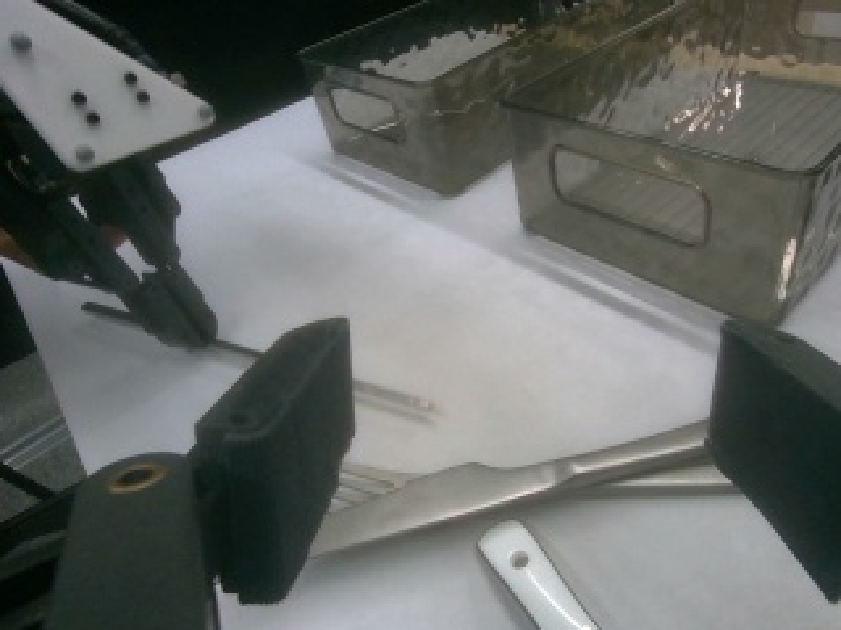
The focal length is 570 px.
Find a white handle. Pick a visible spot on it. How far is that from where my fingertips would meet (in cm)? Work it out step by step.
Where the fingertips would meet: at (525, 348), depth ≈ 11.2 cm
White handle: at (513, 555), depth ≈ 18.1 cm
Ahead = object depth − fingertip depth = 18.1 − 11.2 = 6.9 cm
Right of the fingertips ≈ 0.2 cm
Down from the fingertips ≈ 7.0 cm
Total distance = √(ahead² + right² + down²) = √(6.9² + 0.2² + 7.0²) = 9.8 cm
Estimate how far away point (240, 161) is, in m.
0.48
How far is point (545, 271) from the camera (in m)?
0.30
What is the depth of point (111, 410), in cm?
27.8
